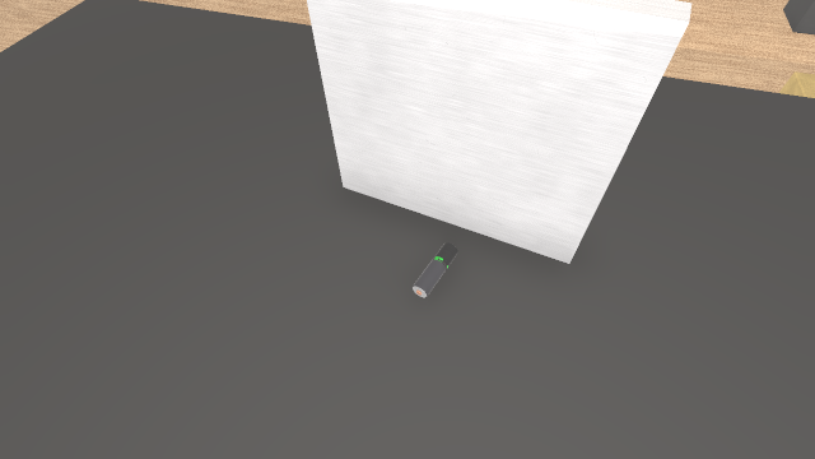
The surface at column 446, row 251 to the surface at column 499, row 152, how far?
About 0.094 metres.

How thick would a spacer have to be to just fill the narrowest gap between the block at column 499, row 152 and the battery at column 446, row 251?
About 0.030 metres.

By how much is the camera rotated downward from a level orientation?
About 52°.

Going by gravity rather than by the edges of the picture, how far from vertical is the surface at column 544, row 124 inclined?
About 0°.

